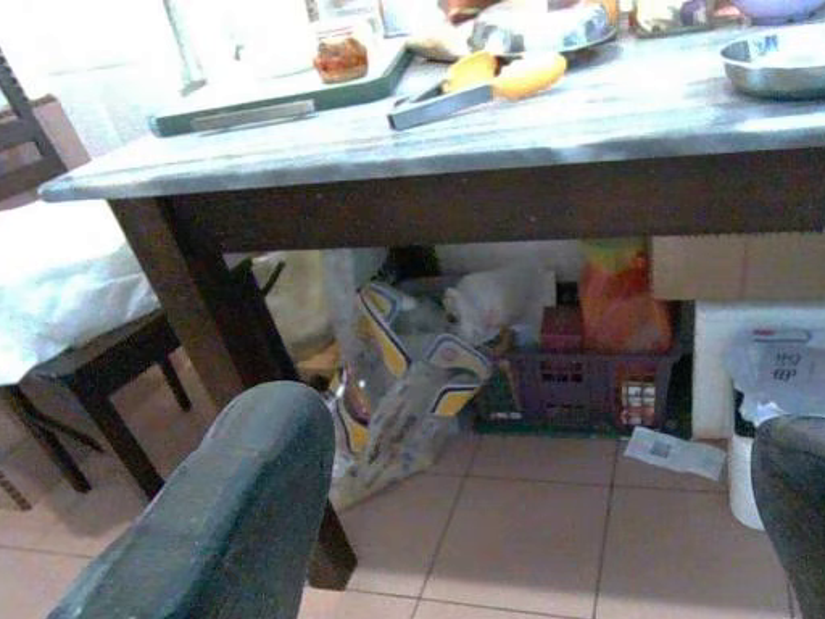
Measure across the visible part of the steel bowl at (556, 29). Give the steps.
Physical size ≈ 15.6 cm
Edges: (472, 29), (614, 29)
Size in the image = 614 - 472 = 142 px
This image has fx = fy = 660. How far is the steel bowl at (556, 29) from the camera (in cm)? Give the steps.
Distance = focal length * physical size / size in the image = 660 * 15.6 / 142 = 72.5 cm
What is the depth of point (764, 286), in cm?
101.0
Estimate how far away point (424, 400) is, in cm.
110.2
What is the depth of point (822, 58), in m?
0.546
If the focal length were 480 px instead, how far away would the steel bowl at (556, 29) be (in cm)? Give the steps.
Distance = focal length * physical size / size in the image = 480 * 15.6 / 142 = 52.7 cm
